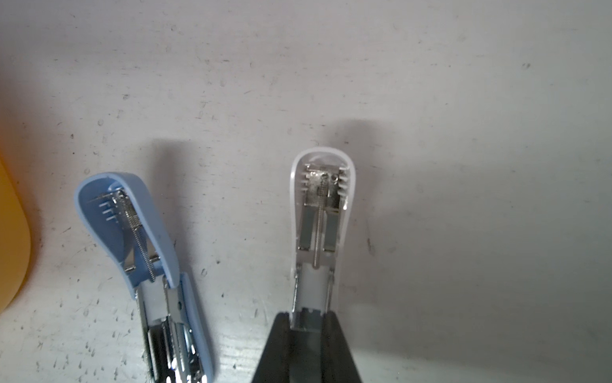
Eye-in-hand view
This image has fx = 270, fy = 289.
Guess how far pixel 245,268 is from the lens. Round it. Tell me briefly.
The depth is 15 cm.
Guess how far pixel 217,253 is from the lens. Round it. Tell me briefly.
The depth is 15 cm.
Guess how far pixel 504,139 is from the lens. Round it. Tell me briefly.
The depth is 14 cm.
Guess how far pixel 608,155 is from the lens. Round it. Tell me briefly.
The depth is 13 cm.
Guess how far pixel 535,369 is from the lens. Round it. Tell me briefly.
The depth is 13 cm.
